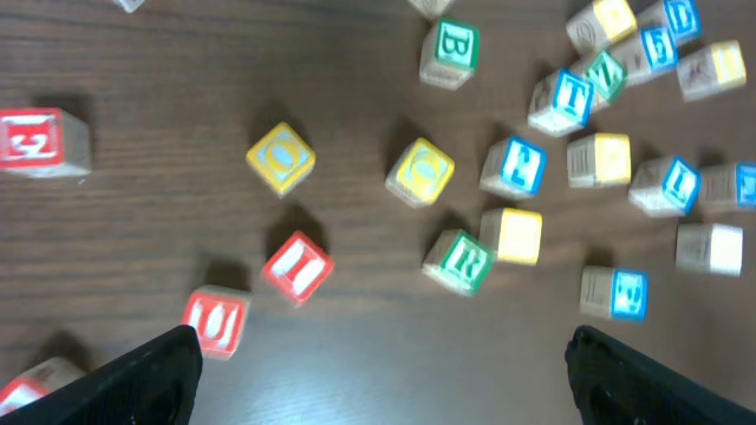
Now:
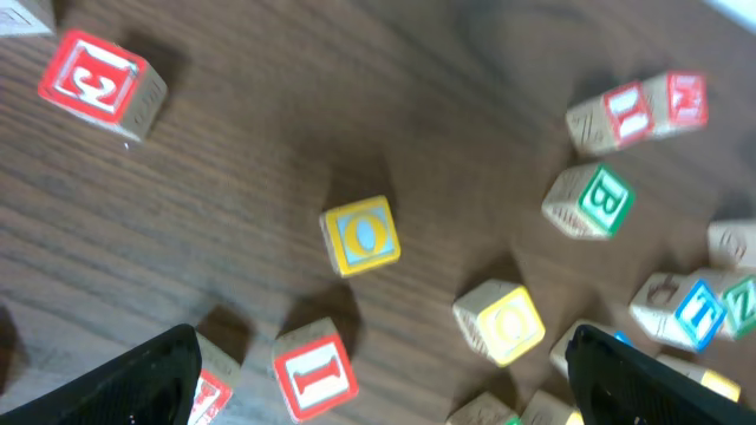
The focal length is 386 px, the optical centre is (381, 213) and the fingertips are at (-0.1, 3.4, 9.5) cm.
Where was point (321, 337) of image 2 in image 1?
[290, 240]
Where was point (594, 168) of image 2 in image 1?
[438, 25]
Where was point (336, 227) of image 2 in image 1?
[258, 160]
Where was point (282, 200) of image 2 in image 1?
[216, 166]
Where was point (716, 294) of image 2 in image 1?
[579, 75]
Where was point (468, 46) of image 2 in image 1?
out of view
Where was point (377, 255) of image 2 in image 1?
[298, 166]
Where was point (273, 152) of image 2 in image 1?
[191, 135]
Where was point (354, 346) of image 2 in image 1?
[326, 244]
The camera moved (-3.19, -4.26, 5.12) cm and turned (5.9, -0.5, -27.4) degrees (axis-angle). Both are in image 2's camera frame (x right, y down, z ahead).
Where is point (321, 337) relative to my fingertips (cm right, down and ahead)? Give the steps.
In image 1: (290, 240)
Lens distortion: small
Corrected for the turn = (290, 240) rotated by (-5.9, 0.5, 27.4) degrees = (281, 234)
Shift in y = 234 - 337 = -103 px
Pixels from centre = 234 - 213 = 21 px
Depth = (focal length · move down - pixels from centre · move ahead) / shift = (386 · (-4.26) - 21 · 5.12) / (-103) = (-1644.36 - 107.52) / (-103) = -1751.88 / (-103) = 17.0 cm
Right of the camera = (x - centre x) · depth / focal length = (321 - 381) · 17.0 / 386 = -2.6 cm
Down from the camera = (y - centre y) · depth / focal length = (337 - 213) · 17.0 / 386 = 5.5 cm
Offset = (right, down, depth) - fingertips = (-2.6, 5.5, 17.0) - (-0.1, 3.4, 9.5) = (-2.5, 2.1, 7.5) cm
Would the fingertips close on that exact spot? no
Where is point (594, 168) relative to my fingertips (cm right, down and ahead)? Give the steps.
In image 1: (438, 25)
Lens distortion: small
Corrected for the turn = (438, 25) rotated by (-5.9, 0.5, 27.4) degrees = (507, 116)
Shift in x = 507 - 594 = -87 px
Pixels from centre = 507 - 381 = 126 px
Depth = (focal length · move right - pixels from centre · move ahead) / shift = (386 · (-3.19) - 126 · 5.12) / (-87) = (-1231.34 - 645.12) / (-87) = -1876.46 / (-87) = 21.6 cm
Right of the camera ≈ 12.1 cm
Down from the camera ≈ -2.5 cm
Offset = (right, down, depth) - fingertips = (12.1, -2.5, 21.6) - (-0.1, 3.4, 9.5) = (12.2, -5.9, 12.1) cm
Would the fingertips close on that exact spot? no
